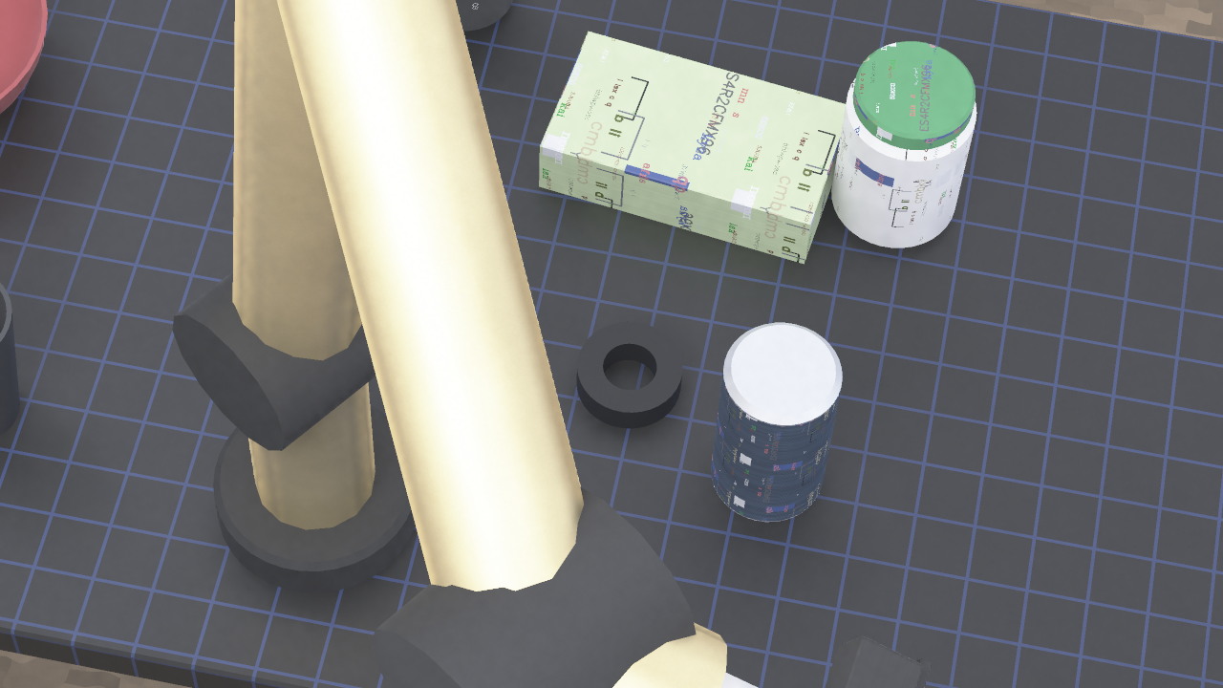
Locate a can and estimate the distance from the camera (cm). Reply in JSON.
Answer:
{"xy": [775, 421], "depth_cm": 159.8}

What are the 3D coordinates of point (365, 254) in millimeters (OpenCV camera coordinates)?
(-95, -35, 1132)

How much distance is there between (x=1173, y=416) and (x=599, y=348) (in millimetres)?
346

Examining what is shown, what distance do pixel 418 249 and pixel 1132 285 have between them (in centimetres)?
77.9

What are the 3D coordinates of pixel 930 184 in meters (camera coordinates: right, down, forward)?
(0.190, -0.095, 1.740)

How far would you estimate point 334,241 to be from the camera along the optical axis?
1.376 meters

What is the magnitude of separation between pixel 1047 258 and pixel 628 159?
0.876 feet

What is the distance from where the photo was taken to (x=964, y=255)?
1801 mm

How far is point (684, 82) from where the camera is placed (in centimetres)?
180.7

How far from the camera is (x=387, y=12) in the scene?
3.655 ft

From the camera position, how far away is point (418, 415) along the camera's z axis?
1.135 m

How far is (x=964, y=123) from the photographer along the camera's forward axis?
1.712 m

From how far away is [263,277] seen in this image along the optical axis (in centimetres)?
141.3

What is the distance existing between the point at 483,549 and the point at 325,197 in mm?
260

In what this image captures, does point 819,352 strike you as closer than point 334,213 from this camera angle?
No

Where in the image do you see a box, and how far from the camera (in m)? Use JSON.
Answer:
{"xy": [693, 146], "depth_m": 1.782}

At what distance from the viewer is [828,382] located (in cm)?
160.9

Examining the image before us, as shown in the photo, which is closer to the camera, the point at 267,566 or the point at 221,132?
the point at 267,566

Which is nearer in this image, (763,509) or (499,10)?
(763,509)
